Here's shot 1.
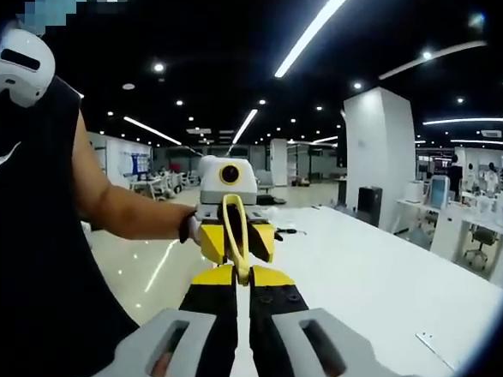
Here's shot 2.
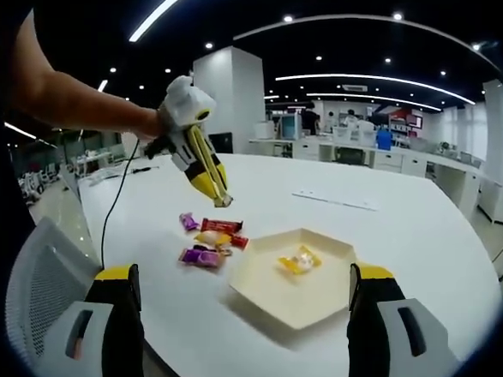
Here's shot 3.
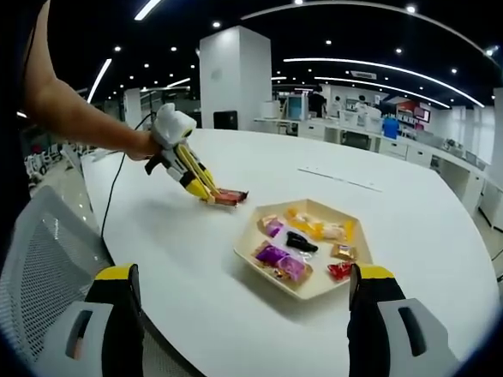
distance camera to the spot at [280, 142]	3 ft.
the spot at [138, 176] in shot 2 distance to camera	3 ft.
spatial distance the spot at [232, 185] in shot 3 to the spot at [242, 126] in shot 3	9 ft.
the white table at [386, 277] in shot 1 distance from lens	2 ft.
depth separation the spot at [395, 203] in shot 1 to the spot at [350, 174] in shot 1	3 ft.
